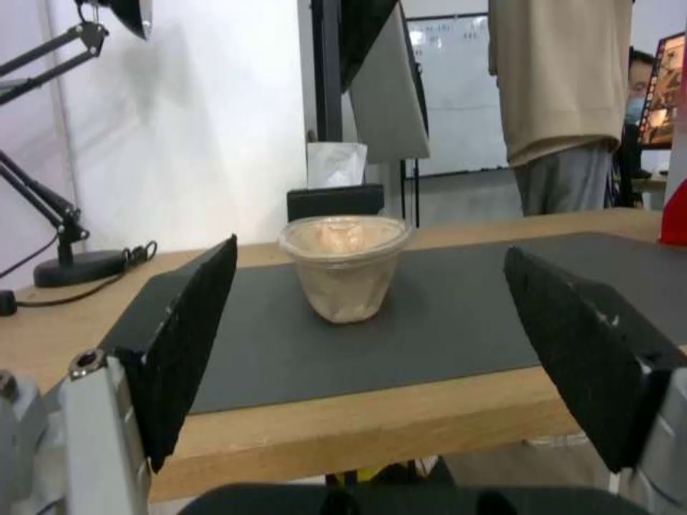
the spot at (616, 89) vs the spot at (235, 423) farther = The spot at (616, 89)
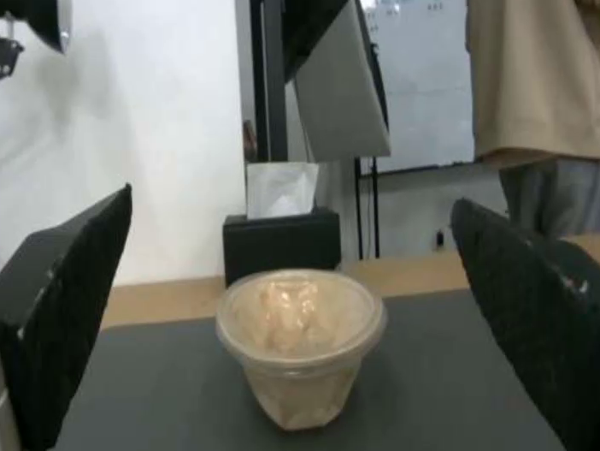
the spot at (514, 334) vs the spot at (118, 309) farther = The spot at (118, 309)
